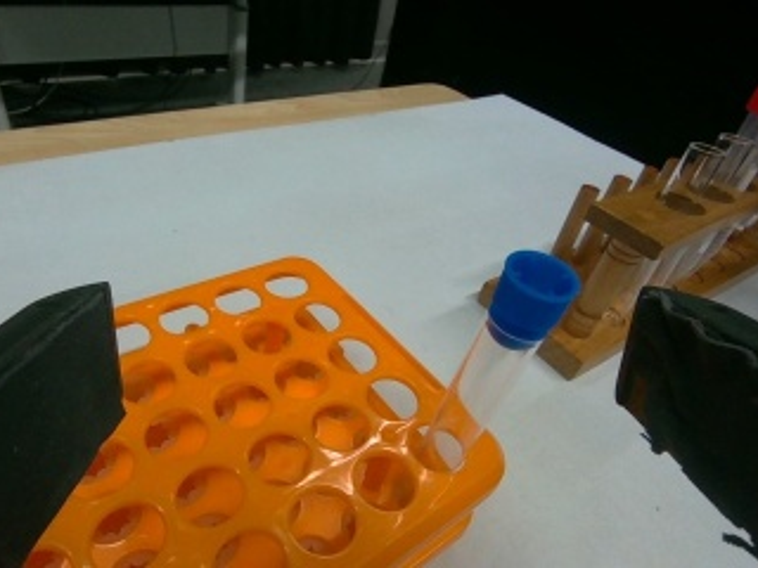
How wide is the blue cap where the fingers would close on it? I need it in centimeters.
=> Roughly 1.5 cm.
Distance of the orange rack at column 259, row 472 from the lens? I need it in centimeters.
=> It's roughly 15.3 cm from the lens.
